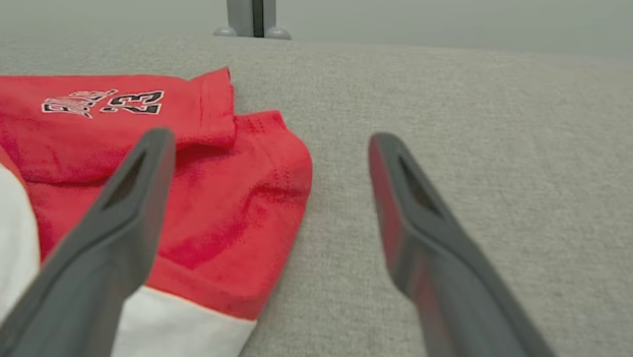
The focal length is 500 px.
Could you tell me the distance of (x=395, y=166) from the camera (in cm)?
9.4

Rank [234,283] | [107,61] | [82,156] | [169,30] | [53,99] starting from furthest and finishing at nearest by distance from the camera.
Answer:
[169,30]
[107,61]
[53,99]
[82,156]
[234,283]

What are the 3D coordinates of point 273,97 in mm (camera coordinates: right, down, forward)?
(-27, -52, 310)

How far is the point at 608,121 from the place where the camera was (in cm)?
30.8

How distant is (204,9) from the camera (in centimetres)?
67.5

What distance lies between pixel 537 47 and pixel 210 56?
1.639 feet

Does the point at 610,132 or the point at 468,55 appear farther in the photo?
the point at 468,55

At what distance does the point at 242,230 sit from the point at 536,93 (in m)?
0.231

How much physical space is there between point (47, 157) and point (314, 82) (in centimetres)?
17.1

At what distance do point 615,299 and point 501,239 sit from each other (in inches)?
1.81

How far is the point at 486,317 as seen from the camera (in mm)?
71

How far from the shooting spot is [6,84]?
257mm

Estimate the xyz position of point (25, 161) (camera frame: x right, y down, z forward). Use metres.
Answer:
(-0.140, -0.008, 0.229)

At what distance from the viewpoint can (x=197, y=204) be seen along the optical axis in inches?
8.27

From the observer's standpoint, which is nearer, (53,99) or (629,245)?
(629,245)

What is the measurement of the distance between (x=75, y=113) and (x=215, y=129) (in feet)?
0.247

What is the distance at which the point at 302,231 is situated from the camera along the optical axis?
0.222 m

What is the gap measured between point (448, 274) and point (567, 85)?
0.316m

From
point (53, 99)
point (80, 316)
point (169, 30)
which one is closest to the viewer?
point (80, 316)

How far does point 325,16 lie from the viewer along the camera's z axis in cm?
67.9

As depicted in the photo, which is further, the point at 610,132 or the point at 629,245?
the point at 610,132

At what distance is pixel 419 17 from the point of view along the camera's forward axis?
26.25 inches

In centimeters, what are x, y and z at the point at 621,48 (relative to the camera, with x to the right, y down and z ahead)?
(40.3, -17.3, 66.8)
